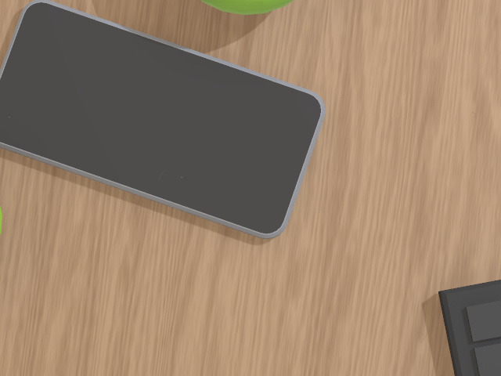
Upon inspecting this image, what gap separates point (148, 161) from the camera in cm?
80.2

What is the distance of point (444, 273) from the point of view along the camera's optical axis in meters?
0.805

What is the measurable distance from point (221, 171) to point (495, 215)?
0.130 meters

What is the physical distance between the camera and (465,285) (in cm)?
80.5

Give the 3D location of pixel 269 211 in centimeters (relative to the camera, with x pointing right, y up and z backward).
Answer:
(0.9, -1.1, -80.0)

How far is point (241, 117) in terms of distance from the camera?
804 millimetres

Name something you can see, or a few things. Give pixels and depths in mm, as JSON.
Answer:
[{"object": "phone", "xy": [156, 118], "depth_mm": 804}]

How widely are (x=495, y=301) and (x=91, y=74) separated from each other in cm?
21.5

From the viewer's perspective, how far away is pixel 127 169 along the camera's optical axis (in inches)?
31.56

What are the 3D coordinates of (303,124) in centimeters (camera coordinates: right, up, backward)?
(2.5, 3.0, -80.4)

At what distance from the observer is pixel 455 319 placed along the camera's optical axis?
2.588ft

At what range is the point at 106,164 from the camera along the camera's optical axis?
80.2 cm

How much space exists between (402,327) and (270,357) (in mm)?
63

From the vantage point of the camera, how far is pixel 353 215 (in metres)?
0.808

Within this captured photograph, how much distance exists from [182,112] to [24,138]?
74 millimetres
